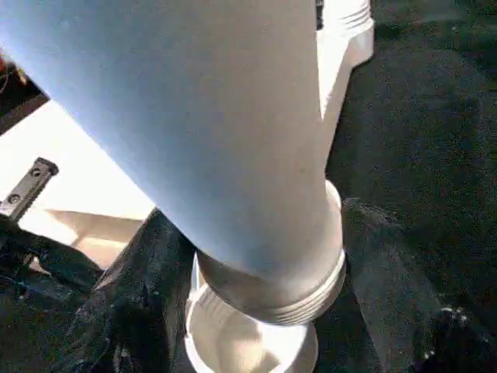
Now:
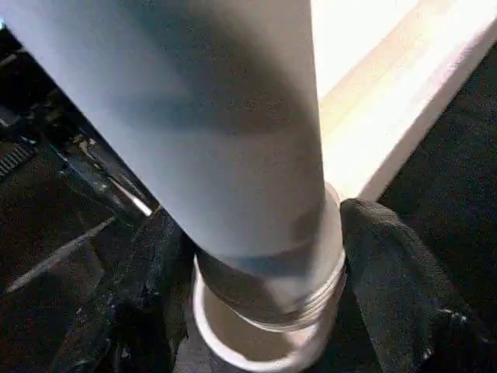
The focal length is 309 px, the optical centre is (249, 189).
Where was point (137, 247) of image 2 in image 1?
on the gripper
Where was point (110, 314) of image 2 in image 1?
on the gripper
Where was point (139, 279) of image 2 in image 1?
on the gripper
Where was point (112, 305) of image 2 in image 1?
on the gripper
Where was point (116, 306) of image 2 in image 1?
on the gripper
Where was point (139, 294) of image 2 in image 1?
on the gripper
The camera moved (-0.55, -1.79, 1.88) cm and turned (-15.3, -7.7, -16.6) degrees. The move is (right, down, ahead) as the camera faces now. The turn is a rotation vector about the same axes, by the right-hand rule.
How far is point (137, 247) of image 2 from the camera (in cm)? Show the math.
Match in image 1: it moves with the camera, so can't triangulate
Depth by eye ≈ 7.5 cm
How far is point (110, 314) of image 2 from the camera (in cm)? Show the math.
Match in image 1: it moves with the camera, so can't triangulate
Depth by eye ≈ 5.9 cm
